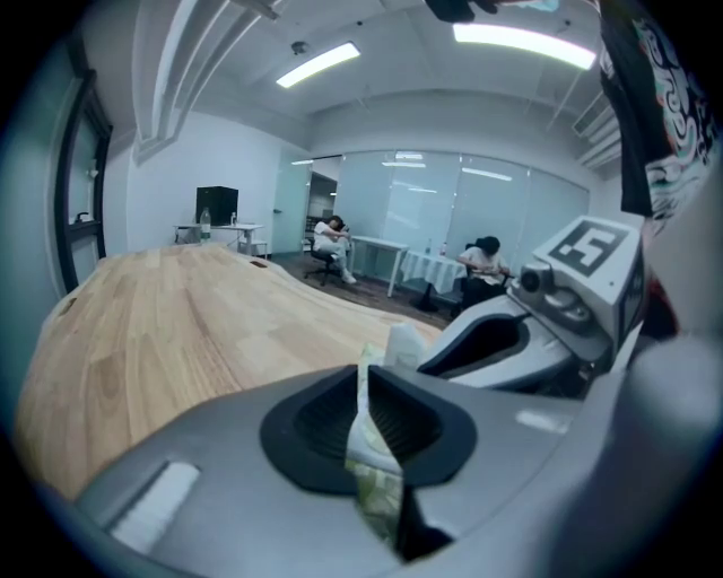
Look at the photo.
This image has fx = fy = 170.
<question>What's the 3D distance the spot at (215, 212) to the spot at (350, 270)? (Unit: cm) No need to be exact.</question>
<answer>210 cm</answer>
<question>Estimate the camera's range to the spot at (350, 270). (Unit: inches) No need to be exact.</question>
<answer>110 in</answer>
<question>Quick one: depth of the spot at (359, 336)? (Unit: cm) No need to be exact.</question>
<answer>31 cm</answer>
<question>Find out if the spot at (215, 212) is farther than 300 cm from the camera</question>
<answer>nope</answer>
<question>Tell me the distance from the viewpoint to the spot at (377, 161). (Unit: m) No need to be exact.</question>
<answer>2.82 m</answer>
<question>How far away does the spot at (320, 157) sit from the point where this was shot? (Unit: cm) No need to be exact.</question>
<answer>334 cm</answer>
